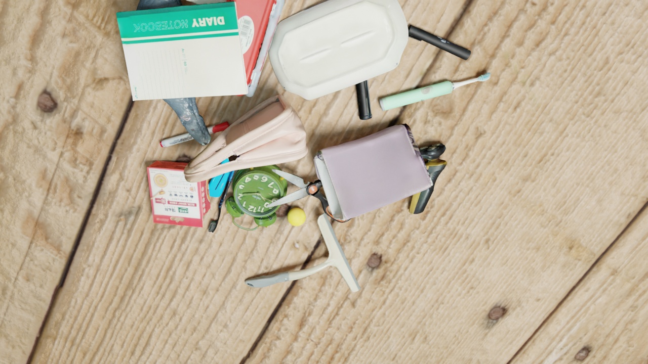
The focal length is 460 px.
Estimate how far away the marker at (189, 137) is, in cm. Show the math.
Edge pixels: (160, 145), (229, 125)
Physical size across the view ≈ 14.6 cm
Size in pixels = √((229 - 160)² + (145 - 125)²) = 72 px
Distance = focal length × physical size / size in pixels = 460 × 14.6 / 72 = 93.3 cm
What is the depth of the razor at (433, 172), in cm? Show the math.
Edge pixels: (434, 143), (421, 212)
Physical size across the view ≈ 15.0 cm
Size in pixels = √((434 - 421)² + (212 - 143)²) = 70 px
Distance = focal length × physical size / size in pixels = 460 × 15.0 / 70 = 98.6 cm
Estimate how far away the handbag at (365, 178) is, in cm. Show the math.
Edge pixels: (324, 190), (420, 153)
Physical size across the view ≈ 20.5 cm
Size in pixels = √((420 - 324)² + (190 - 153)²) = 103 px
Distance = focal length × physical size / size in pixels = 460 × 20.5 / 103 = 91.6 cm
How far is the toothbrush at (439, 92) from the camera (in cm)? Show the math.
Edge pixels: (379, 105), (490, 75)
Physical size across the view ≈ 22.7 cm
Size in pixels = √((490 - 379)² + (105 - 75)²) = 115 px
Distance = focal length × physical size / size in pixels = 460 × 22.7 / 115 = 90.8 cm
